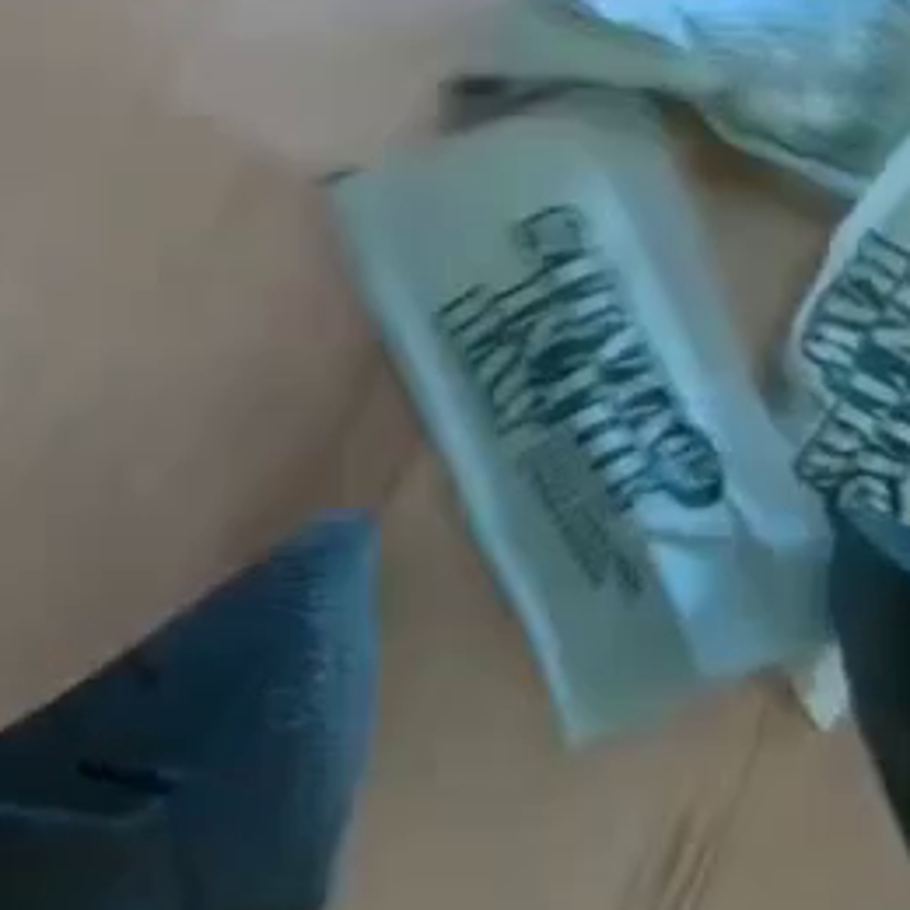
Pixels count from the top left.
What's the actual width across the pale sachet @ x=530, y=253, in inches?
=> 1.2 in
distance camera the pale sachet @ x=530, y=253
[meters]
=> 0.117 m
